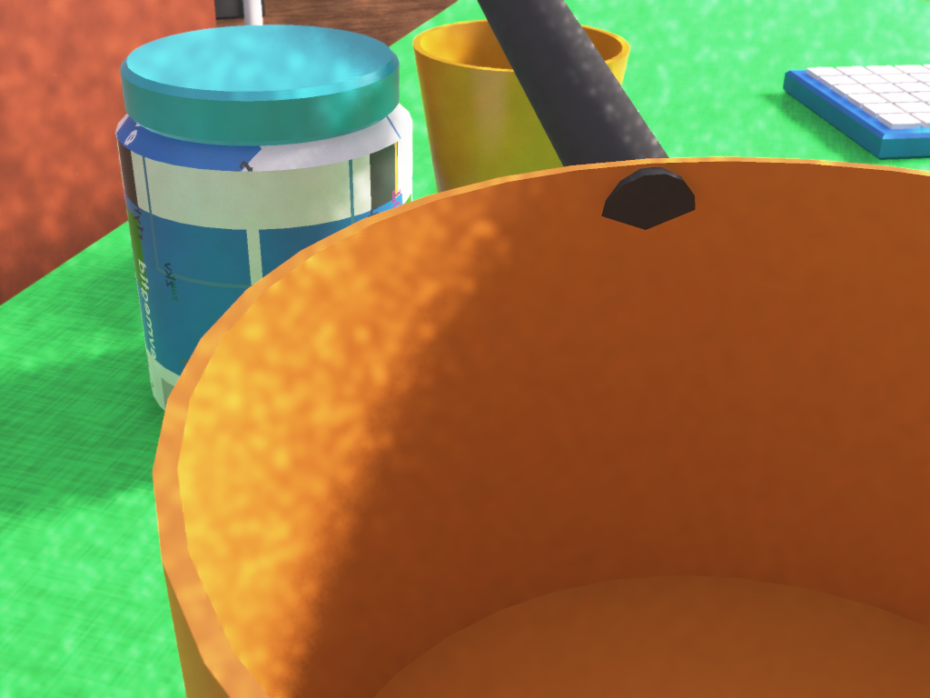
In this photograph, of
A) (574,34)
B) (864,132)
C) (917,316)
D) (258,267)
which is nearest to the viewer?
(917,316)

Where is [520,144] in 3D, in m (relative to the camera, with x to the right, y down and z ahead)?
(0.021, -0.079, 0.434)

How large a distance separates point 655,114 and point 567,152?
41.6 cm

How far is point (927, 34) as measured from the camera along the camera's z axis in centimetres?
84.6

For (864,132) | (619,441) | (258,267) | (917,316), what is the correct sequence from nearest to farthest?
(917,316) → (619,441) → (258,267) → (864,132)

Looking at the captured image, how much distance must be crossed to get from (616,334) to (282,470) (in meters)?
0.091

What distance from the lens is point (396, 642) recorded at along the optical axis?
0.844ft

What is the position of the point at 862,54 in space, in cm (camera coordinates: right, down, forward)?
(27.7, -20.5, 78.9)

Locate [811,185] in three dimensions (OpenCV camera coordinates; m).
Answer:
(0.075, -0.035, 0.244)

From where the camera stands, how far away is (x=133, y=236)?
33.6cm

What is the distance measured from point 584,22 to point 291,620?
2.396 feet

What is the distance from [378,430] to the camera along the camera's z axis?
0.750 feet

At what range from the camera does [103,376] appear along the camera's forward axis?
0.387 m

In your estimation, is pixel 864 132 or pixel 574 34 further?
pixel 864 132

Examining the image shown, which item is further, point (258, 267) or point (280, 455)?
point (258, 267)

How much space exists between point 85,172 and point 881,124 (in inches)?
26.65

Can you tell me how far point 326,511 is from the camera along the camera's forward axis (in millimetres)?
219

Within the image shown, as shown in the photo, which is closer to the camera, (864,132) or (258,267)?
(258,267)

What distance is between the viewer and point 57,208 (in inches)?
37.80

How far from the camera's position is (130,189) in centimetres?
32.4

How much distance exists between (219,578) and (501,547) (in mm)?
112

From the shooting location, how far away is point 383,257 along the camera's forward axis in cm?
21.4
